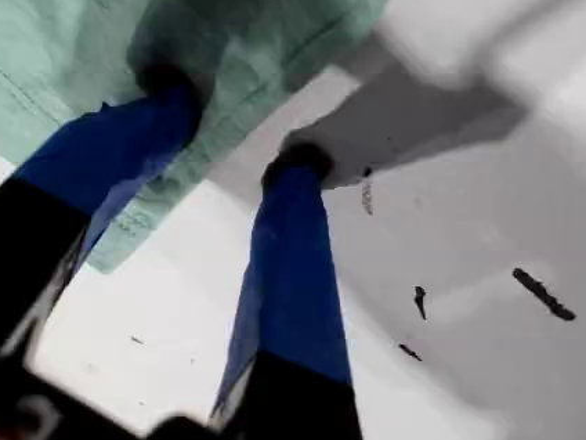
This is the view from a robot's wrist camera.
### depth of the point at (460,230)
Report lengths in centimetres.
13.6 centimetres

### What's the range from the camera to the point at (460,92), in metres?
0.117 metres

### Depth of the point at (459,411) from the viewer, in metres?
0.174 metres

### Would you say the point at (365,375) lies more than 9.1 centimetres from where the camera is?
yes

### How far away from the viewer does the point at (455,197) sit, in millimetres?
132 millimetres

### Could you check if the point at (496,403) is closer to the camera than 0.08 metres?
no

